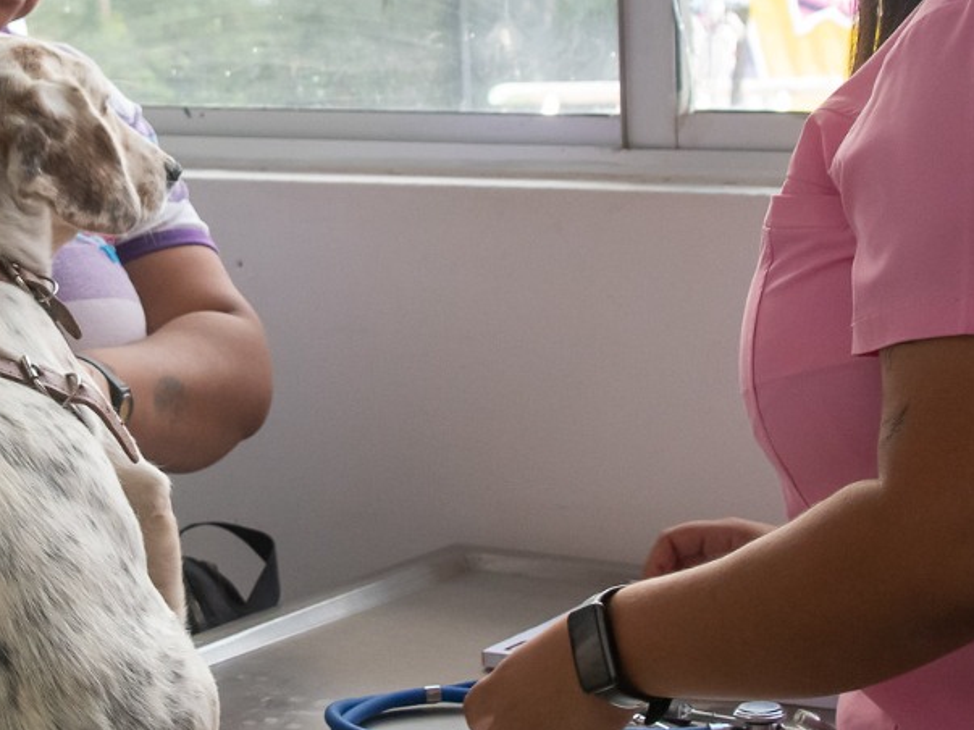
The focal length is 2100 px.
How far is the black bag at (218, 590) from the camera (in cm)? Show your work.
Endpoints: (203, 521), (203, 631)
Real size: about 11.7 cm
Apparent size = 631 - 521 = 110 px
Distance from the camera = focal length * real size / apparent size = 2100 * 11.7 / 110 = 223.4 cm
